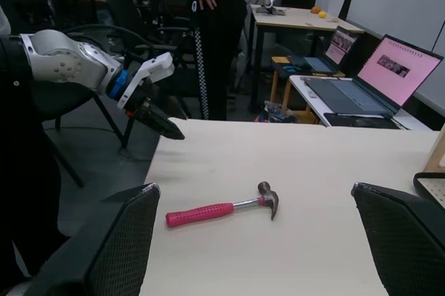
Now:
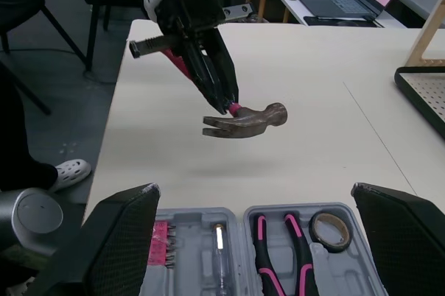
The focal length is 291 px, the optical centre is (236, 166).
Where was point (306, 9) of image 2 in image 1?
[326, 106]
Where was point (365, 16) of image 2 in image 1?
[382, 114]
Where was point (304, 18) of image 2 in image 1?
[324, 114]
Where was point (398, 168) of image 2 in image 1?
hidden
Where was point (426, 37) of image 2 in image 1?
[442, 147]
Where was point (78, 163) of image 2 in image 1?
hidden
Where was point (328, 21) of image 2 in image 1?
[348, 118]
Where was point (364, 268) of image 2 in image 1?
out of view
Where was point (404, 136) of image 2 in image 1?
hidden
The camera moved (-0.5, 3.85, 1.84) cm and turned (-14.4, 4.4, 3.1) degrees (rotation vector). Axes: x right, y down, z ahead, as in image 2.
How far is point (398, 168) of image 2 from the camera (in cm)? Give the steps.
Match in image 1: hidden, so can't triangulate
Estimated depth ~ 38.2 cm
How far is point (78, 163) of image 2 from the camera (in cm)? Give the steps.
Match in image 1: hidden, so can't triangulate
Estimated depth ~ 112.1 cm
